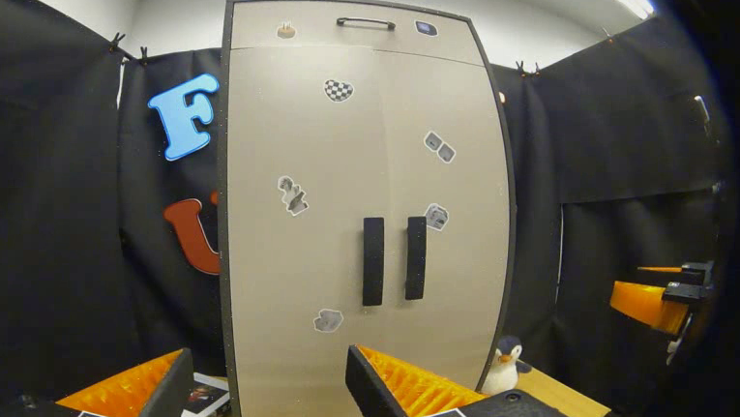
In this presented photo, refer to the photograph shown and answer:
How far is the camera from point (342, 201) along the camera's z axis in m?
0.46

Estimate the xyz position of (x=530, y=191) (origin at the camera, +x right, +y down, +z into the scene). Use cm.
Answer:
(65.7, -8.0, 113.0)

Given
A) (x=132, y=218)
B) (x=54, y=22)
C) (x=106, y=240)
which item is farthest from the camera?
(x=132, y=218)

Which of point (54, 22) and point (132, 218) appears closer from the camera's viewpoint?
point (54, 22)

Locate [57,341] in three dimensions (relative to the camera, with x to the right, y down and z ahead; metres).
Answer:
(-0.773, 0.410, 0.429)

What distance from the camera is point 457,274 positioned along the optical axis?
51.0 cm

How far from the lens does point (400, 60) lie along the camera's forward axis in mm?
496

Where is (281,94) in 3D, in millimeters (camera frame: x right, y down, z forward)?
(-125, -200, 438)

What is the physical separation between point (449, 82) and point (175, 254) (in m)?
0.98

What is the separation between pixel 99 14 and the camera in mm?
796

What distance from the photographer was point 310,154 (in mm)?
448

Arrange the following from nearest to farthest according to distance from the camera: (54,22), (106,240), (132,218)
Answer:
(54,22), (106,240), (132,218)

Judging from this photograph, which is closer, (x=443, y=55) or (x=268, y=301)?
(x=268, y=301)

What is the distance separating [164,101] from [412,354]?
1119 mm

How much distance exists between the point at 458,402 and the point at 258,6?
2.130 feet

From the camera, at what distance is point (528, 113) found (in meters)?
1.13

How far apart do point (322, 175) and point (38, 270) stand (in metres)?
0.75

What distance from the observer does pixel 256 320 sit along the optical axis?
0.43m

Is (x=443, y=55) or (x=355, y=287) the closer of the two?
(x=355, y=287)

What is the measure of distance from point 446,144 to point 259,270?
0.37 meters

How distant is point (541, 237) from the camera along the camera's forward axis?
1.12m

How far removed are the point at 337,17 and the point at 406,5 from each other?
0.569 ft

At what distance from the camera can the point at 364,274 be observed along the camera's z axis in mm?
459
